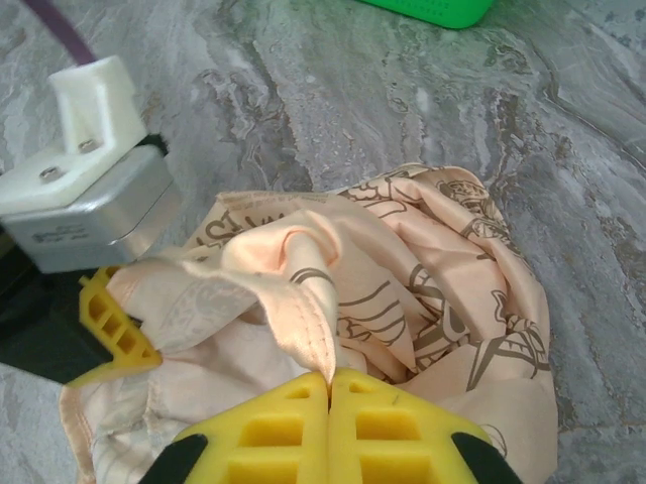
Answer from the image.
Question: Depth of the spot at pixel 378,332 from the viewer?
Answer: Approximately 20 centimetres.

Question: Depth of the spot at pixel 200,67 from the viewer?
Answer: Approximately 40 centimetres.

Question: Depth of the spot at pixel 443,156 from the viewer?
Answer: Approximately 35 centimetres.

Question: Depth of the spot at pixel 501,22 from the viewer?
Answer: Approximately 45 centimetres.

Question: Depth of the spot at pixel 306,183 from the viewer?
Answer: Approximately 33 centimetres.

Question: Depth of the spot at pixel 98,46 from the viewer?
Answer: Approximately 41 centimetres.

